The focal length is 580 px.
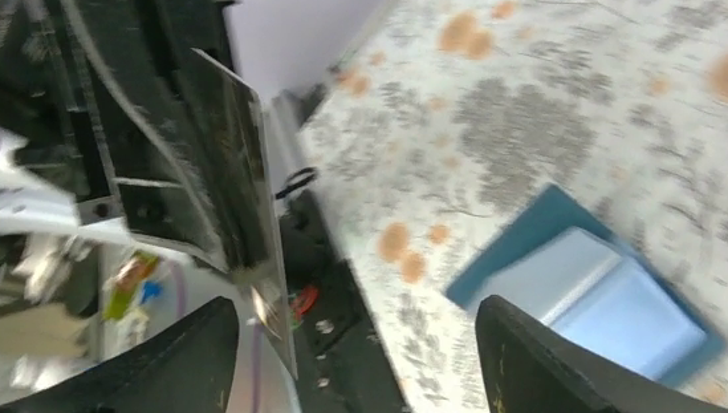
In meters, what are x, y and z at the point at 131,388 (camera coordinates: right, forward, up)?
(-0.035, 0.084, -0.027)

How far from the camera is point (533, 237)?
0.36 meters

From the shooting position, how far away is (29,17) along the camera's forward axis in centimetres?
27.0

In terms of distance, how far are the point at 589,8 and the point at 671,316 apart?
0.862 ft

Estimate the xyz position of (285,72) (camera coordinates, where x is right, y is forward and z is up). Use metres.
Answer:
(-0.109, 0.809, 0.186)

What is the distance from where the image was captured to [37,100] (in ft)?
0.92

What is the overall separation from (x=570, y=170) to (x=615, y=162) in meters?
0.03

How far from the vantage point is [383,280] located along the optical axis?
540 mm

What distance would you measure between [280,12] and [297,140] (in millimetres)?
166

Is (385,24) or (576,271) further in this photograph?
(385,24)

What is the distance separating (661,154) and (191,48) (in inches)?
12.42

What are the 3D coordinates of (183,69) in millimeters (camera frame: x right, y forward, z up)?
(-64, 204, 48)

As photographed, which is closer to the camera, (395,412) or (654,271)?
(654,271)

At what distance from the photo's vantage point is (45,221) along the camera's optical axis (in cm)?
49.8

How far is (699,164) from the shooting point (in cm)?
36.4

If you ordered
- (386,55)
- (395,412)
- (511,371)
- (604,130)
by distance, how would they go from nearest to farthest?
(511,371) → (604,130) → (395,412) → (386,55)

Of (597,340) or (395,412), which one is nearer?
(597,340)

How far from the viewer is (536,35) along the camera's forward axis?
504 millimetres

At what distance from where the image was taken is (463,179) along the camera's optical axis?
50.9 cm

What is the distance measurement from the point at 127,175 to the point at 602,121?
341mm

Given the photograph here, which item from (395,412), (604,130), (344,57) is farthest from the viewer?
(344,57)

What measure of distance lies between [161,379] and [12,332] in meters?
2.70

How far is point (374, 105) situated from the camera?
2.119 ft
